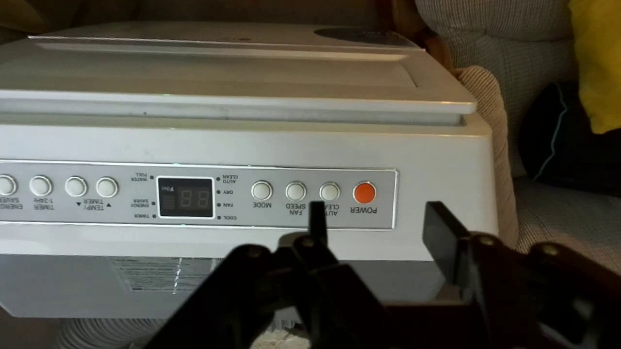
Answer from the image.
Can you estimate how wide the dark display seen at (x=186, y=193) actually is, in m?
I'd estimate 0.040 m.
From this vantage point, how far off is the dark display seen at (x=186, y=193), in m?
The dark display seen at (x=186, y=193) sits about 0.267 m away.
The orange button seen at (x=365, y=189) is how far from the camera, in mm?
Somewhere near 270 mm.
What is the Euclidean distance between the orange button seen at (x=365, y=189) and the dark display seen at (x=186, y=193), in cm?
About 13.5 cm apart.
